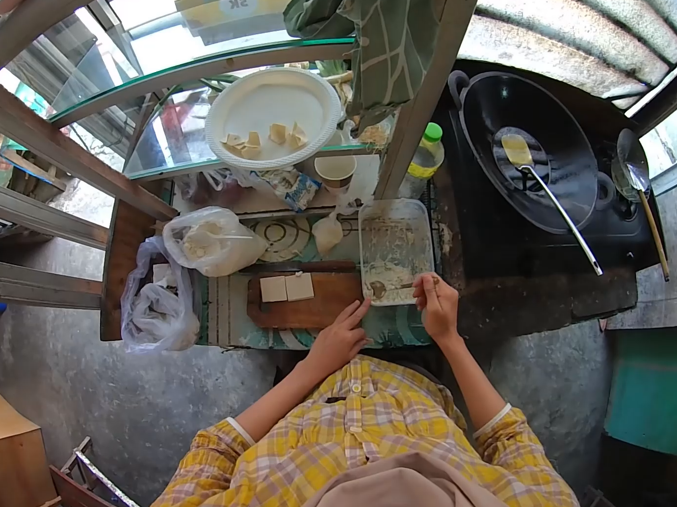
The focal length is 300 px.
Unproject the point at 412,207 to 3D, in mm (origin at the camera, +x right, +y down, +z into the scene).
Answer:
(148, -91, 584)

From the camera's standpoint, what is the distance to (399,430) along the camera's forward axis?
10.51 inches

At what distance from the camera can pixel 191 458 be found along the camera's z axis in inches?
10.60

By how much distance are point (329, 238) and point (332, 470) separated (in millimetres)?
453

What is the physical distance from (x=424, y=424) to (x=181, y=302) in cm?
46.7

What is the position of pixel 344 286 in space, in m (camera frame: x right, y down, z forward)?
(0.012, 0.066, 0.601)

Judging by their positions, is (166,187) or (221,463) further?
(166,187)

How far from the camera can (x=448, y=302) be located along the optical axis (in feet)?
1.405

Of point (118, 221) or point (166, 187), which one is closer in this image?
point (118, 221)

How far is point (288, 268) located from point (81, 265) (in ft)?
5.498

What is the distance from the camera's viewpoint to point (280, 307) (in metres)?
0.592

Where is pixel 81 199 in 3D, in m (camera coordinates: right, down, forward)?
(-1.695, -0.363, 1.438)

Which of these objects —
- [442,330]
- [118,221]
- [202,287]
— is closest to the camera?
[442,330]

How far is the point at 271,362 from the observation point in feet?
4.165

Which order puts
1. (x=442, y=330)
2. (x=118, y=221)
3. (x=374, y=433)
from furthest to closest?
1. (x=118, y=221)
2. (x=442, y=330)
3. (x=374, y=433)

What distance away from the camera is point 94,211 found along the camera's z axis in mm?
1429

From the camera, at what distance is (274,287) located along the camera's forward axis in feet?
1.944

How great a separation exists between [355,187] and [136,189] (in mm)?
425

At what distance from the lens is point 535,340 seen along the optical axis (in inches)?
54.21

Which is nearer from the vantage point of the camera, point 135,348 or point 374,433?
point 374,433

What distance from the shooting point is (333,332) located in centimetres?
47.1

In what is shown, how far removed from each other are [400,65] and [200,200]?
1.720 feet

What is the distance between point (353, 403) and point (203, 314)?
404 millimetres
